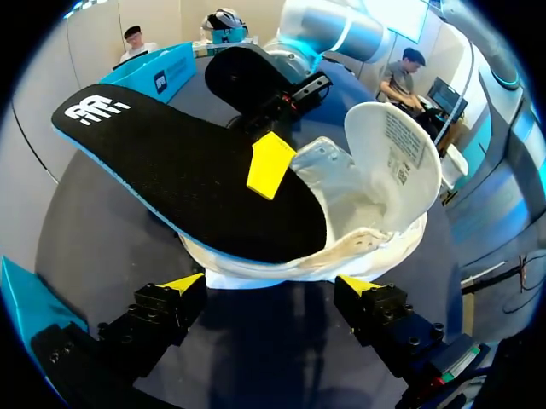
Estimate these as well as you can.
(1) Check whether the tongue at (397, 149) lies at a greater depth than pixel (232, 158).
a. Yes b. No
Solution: b. No
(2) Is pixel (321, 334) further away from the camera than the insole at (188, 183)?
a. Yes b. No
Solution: a. Yes
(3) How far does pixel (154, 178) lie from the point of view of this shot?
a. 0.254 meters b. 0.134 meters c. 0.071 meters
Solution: c. 0.071 meters
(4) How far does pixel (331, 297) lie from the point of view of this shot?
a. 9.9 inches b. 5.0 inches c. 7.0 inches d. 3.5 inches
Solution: c. 7.0 inches
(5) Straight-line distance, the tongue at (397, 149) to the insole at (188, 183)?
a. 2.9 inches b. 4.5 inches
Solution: b. 4.5 inches
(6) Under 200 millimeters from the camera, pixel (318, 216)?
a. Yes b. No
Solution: a. Yes
